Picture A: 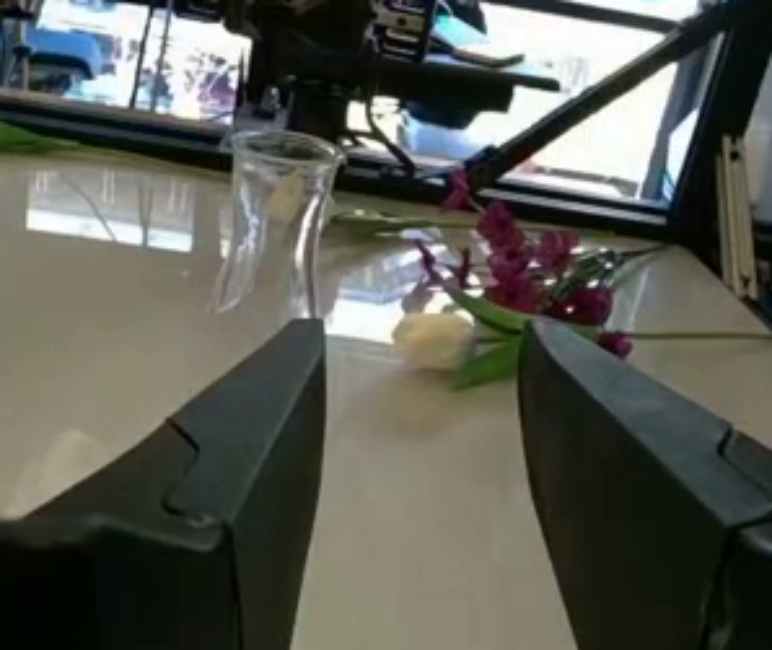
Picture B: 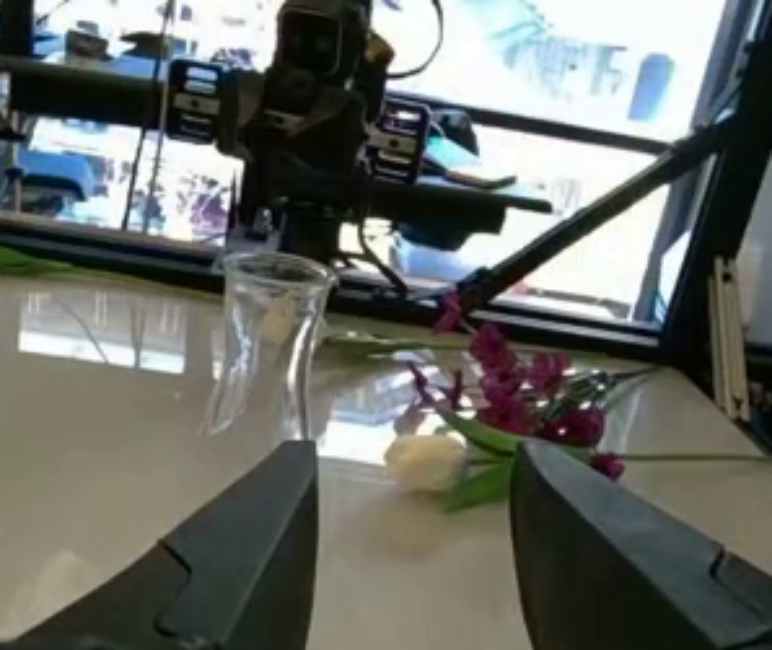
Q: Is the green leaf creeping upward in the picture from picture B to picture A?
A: Yes.
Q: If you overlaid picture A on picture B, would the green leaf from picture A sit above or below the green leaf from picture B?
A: Above.
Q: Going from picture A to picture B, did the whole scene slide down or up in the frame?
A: Down.
